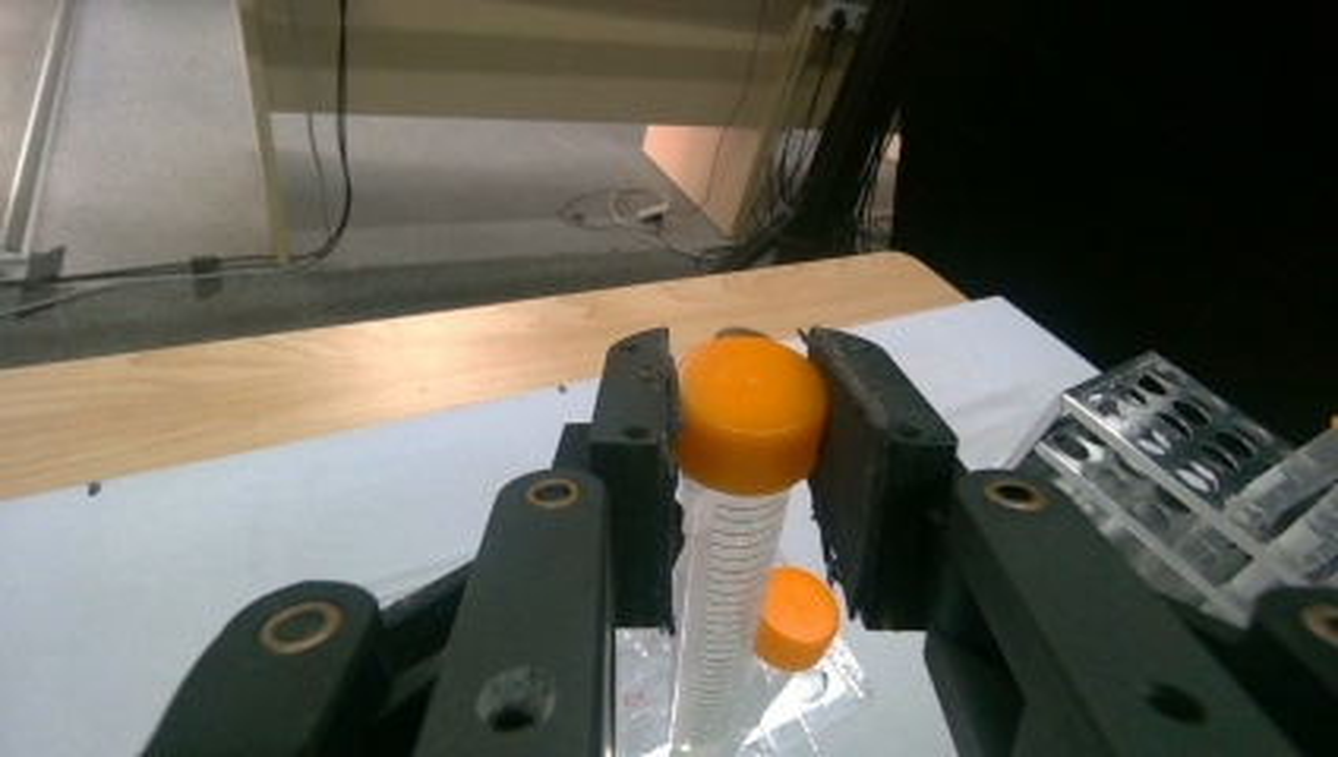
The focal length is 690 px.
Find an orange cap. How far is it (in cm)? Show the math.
Position in the image: (796, 626)
Opposite edges: (785, 670), (811, 575)
Span in pixels = sqrt((811 - 785)^2 + (670 - 575)^2) = 98 px
Real span ≈ 2.1 cm
Depth = focal length * real span / span in pixels = 690 * 2.1 / 98 = 14.8 cm
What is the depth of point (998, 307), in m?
0.55
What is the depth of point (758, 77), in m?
1.61
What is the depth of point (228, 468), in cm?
28.3
